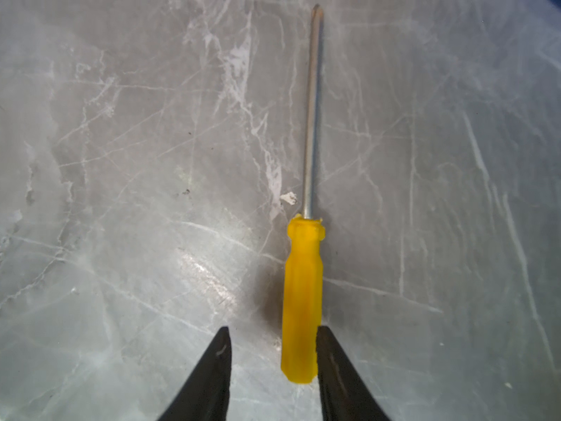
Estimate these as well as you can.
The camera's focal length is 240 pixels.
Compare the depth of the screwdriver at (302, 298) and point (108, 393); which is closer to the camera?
The screwdriver at (302, 298).
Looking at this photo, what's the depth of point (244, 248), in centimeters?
12.2 centimeters.
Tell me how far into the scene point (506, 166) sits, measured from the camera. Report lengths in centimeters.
11.7 centimeters.
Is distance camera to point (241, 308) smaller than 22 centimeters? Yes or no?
Yes.
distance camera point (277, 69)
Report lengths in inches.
4.7 inches.
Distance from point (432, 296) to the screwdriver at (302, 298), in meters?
0.066 meters.
